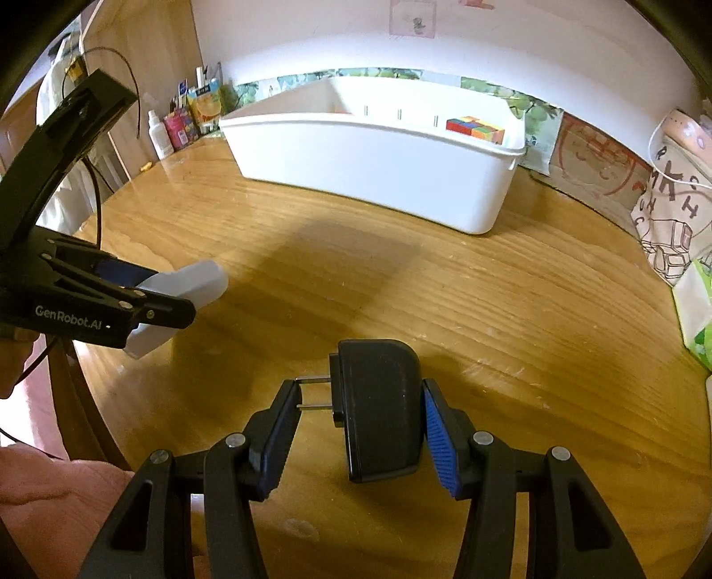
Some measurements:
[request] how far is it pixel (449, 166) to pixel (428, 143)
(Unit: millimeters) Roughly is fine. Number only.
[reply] 22
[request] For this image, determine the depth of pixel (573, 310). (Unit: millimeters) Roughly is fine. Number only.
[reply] 168
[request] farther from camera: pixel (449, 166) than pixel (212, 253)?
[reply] No
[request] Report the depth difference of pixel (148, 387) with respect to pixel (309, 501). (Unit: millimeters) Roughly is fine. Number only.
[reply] 36
